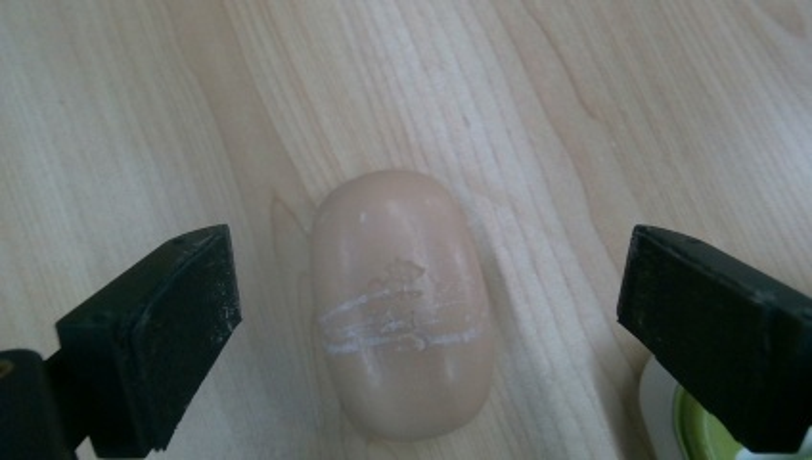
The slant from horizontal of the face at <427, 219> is 18°.
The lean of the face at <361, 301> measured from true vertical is 79°.
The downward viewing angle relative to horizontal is 85°.
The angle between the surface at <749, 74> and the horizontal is 0°.
